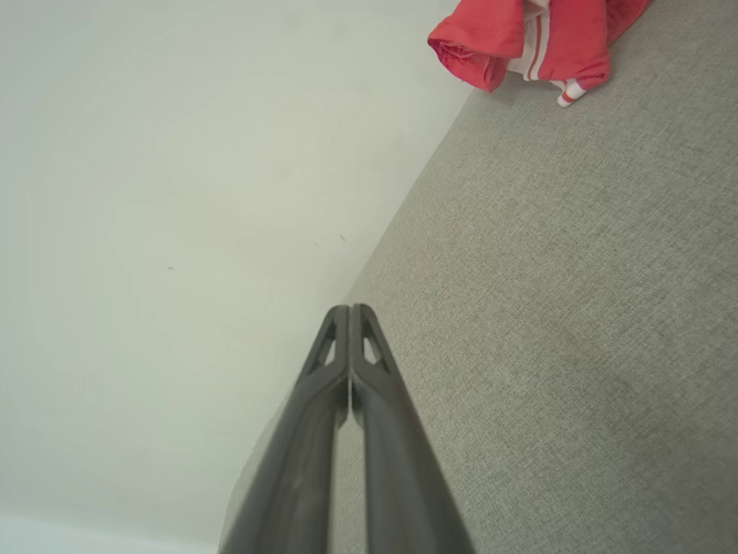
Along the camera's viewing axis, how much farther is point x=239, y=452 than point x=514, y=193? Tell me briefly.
I'd say 587 millimeters.
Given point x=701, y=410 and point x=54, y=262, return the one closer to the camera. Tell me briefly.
Going with point x=701, y=410.
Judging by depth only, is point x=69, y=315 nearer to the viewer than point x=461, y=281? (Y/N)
N
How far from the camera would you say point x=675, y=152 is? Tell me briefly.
It's 177 millimeters away.
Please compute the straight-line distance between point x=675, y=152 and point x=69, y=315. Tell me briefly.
I get 858 millimeters.
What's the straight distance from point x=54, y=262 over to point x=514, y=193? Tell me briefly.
Somewhere around 730 millimeters.
